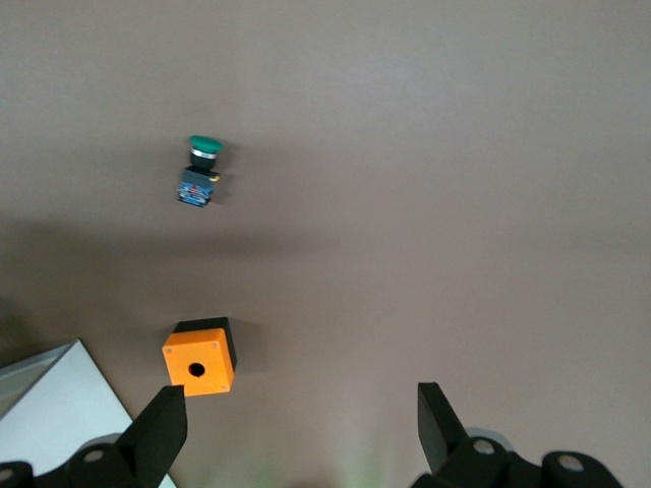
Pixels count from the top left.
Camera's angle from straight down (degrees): 19
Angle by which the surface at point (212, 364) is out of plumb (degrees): 89
